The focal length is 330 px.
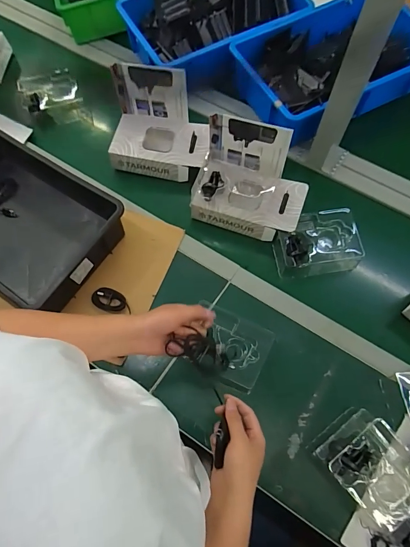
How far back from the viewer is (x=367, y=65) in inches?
26.26

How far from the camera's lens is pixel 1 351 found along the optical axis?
0.753 ft

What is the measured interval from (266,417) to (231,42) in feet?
2.748

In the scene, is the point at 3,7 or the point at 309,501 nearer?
the point at 309,501

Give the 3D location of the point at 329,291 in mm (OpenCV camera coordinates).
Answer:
(253, 45, 702)

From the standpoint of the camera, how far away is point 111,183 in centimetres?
86.4

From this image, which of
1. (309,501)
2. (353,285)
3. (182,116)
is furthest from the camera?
(182,116)

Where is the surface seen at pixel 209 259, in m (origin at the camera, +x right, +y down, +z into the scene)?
(0.007, -0.020, 0.725)

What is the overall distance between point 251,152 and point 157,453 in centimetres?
61.8

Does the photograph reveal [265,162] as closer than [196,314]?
No

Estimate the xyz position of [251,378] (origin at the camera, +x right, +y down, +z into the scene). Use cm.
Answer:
(8.3, 19.5, 58.3)

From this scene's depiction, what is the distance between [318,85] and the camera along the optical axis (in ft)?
2.817

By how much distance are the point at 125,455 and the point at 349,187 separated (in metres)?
0.785

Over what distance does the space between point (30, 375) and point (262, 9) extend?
1015 mm

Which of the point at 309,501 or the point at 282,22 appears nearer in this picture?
the point at 309,501

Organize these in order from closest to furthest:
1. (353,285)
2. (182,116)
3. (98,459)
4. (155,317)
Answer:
(98,459) → (155,317) → (353,285) → (182,116)

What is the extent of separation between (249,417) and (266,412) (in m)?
0.178

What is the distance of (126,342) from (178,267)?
0.305m

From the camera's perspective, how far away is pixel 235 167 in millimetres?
749

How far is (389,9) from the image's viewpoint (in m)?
0.603

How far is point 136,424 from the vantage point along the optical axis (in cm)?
26.4

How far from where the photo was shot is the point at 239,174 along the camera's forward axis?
0.749m

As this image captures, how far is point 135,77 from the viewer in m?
0.765
